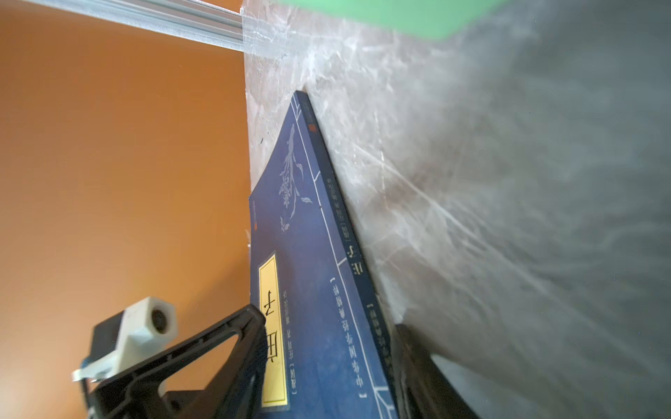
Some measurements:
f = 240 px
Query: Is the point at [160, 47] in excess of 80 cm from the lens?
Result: No
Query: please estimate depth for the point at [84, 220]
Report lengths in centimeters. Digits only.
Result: 33.2
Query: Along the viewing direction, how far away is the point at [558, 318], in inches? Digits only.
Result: 2.1
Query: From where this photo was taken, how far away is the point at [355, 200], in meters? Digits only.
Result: 0.123
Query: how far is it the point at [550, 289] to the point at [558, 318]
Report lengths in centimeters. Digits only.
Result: 0.6
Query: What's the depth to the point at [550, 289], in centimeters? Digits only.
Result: 5.4
